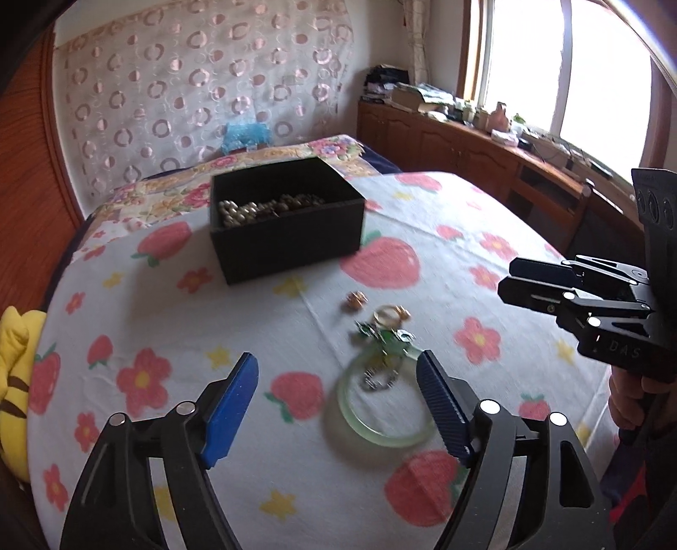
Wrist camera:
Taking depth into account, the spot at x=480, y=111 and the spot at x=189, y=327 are 1.900 m apart.
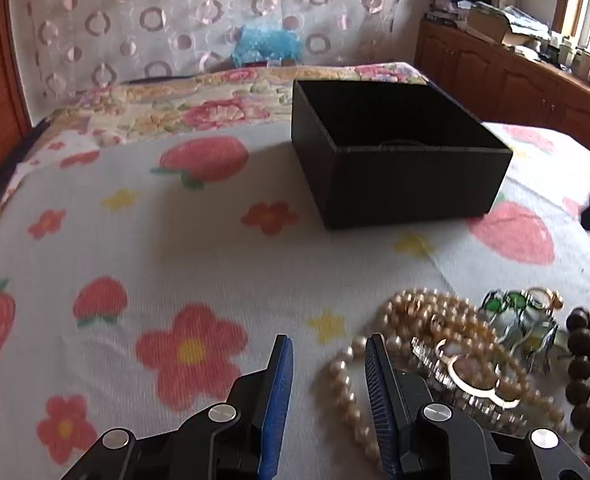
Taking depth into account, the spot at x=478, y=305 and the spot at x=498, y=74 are 1.735 m apart.
